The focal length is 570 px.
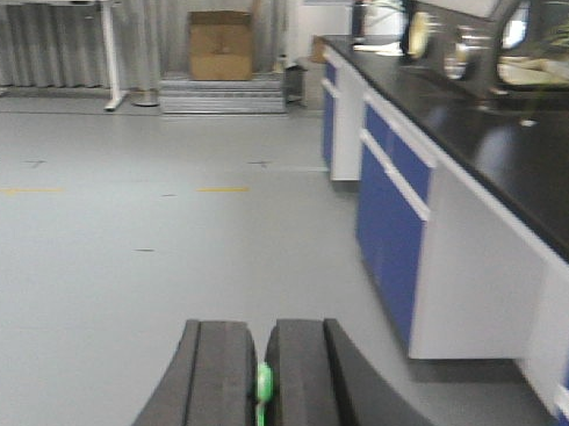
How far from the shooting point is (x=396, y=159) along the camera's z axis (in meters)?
1.72

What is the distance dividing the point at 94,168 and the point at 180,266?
4.117 ft

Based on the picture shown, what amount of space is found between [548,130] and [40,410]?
1.44 meters

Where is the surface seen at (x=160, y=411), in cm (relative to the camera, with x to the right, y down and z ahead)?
(-1.9, 3.0, 8.7)

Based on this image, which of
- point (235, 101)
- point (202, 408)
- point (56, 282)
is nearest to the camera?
point (202, 408)

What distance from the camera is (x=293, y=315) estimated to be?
6.380 feet

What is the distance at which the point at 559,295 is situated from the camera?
58.92 inches

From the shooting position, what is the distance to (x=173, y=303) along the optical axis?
77.93 inches

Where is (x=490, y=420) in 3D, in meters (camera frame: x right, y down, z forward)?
(0.537, 0.544, 1.542)

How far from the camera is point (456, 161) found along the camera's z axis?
1.21 meters

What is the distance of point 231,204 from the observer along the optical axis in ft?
9.15

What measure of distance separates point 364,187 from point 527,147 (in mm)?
957

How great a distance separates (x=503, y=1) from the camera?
1429 millimetres

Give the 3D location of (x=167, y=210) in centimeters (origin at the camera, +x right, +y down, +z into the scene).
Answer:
(-55.1, -1.1, 268.9)

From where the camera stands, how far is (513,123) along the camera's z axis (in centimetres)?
140.8

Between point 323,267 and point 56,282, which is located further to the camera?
point 323,267

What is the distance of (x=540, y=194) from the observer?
3.282 feet

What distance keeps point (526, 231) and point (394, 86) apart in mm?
990

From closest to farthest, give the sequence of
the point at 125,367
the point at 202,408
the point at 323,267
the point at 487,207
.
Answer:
the point at 202,408 → the point at 487,207 → the point at 125,367 → the point at 323,267

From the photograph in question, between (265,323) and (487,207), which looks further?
(265,323)

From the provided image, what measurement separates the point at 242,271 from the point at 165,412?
2.12 m

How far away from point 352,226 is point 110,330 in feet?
3.94

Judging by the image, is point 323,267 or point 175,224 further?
point 175,224
